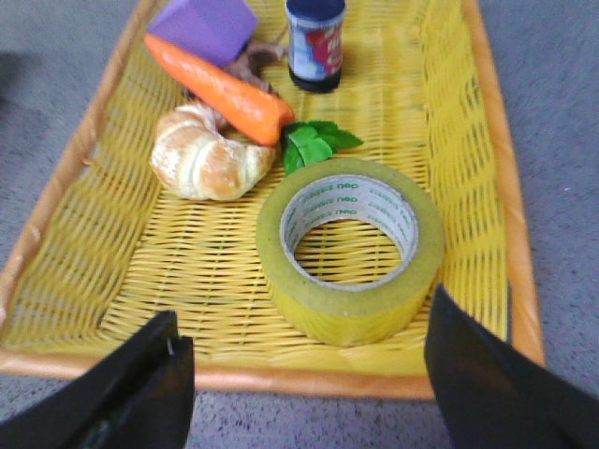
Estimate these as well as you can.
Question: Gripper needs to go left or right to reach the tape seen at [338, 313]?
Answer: right

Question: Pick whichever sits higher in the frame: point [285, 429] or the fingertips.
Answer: the fingertips

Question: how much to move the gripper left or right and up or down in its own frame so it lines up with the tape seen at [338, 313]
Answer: 1.8 cm to the right, 6.4 cm down

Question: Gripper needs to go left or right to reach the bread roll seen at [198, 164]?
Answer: left

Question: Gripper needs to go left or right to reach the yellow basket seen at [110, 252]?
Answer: left

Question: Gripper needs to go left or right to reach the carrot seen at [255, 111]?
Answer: left

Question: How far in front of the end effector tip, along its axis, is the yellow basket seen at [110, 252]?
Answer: 19.2 cm

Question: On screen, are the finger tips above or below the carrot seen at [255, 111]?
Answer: below

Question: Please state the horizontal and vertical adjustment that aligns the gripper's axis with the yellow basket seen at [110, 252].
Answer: 13.3 cm to the left, 6.7 cm down

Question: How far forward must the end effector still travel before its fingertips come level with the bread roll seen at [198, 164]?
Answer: 22.1 cm

